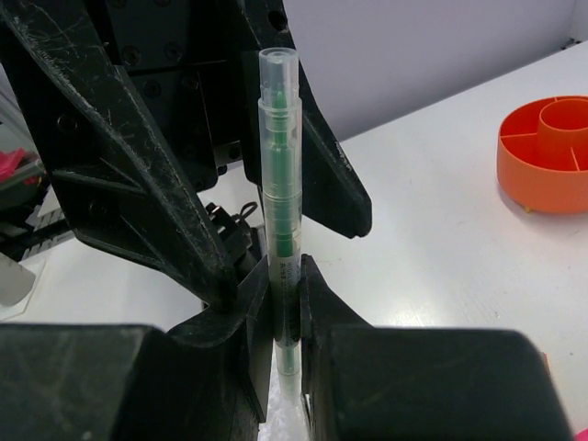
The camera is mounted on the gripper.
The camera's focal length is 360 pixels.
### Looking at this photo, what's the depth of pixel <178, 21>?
I'd estimate 13.3 cm.

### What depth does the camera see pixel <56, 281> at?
Its depth is about 72.9 cm.

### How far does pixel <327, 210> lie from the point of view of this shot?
That's 11.5 cm.

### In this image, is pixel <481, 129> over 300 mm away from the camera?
yes

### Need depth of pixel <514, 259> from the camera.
Around 45.5 cm.

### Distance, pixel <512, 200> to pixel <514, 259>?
Around 10.1 cm.

